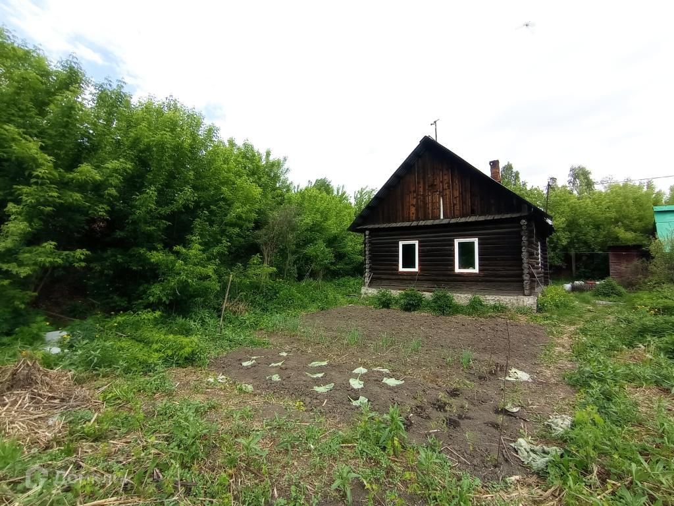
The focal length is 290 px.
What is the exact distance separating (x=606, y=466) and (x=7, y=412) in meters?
5.83

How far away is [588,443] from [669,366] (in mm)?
3394

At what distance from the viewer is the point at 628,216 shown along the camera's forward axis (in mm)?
21109

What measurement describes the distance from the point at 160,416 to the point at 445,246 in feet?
36.4

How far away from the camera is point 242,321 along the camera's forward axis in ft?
28.1

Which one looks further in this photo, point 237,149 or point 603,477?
point 237,149

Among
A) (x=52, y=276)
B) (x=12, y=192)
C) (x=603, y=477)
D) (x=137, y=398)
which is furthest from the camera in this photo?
(x=52, y=276)

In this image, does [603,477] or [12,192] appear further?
[12,192]

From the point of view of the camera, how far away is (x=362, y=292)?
542 inches

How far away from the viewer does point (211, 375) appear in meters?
4.93

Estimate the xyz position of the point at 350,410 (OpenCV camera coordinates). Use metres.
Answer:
(0.17, 1.98, 3.67)

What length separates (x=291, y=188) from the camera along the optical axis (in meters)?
19.5

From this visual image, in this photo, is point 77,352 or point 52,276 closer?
point 77,352

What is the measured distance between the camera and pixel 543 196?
2528 centimetres

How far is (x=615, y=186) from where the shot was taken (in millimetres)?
22875

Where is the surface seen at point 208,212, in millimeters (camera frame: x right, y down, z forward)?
(-3985, -1260, 9109)

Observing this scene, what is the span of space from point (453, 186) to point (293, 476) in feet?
38.3

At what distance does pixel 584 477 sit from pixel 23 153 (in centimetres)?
873

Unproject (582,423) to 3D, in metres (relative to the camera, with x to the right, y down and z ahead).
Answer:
(2.53, 1.76, 3.02)

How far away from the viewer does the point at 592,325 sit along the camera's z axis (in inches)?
307

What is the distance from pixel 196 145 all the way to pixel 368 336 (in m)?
7.17

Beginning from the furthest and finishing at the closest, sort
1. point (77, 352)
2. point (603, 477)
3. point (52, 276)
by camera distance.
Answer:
1. point (52, 276)
2. point (77, 352)
3. point (603, 477)

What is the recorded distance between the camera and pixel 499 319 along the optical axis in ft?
31.2
